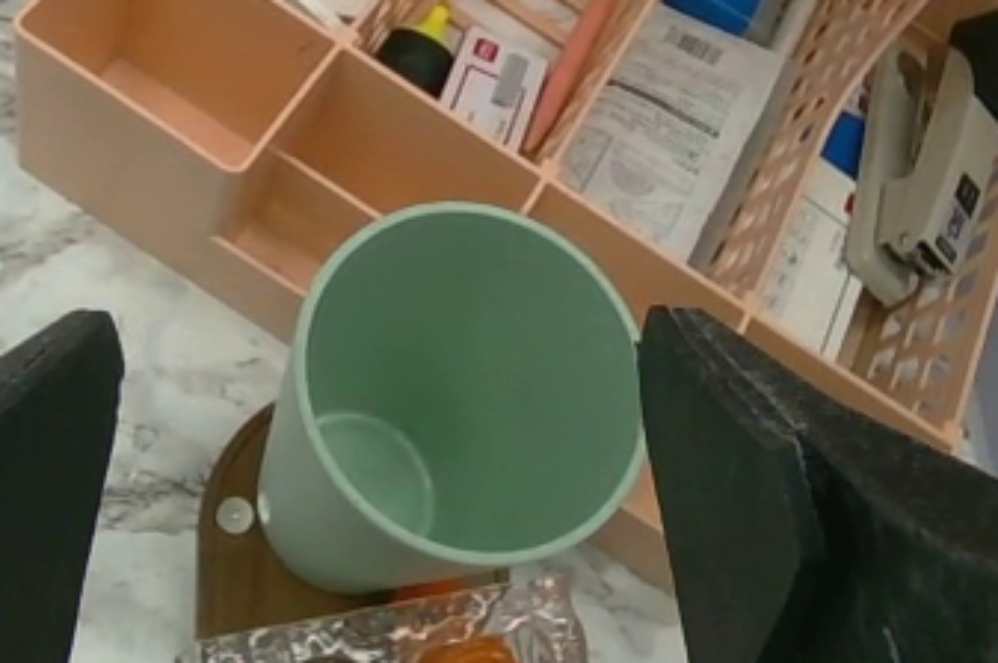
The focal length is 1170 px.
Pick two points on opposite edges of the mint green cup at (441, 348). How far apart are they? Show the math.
True size ≈ 8.7 cm
Edge pixels: (433, 205), (456, 574)
Size in pixels = √((456 − 433)² + (574 − 205)²) = 370 px
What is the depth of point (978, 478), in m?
0.09
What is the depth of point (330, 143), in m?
0.42
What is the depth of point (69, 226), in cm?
41.8
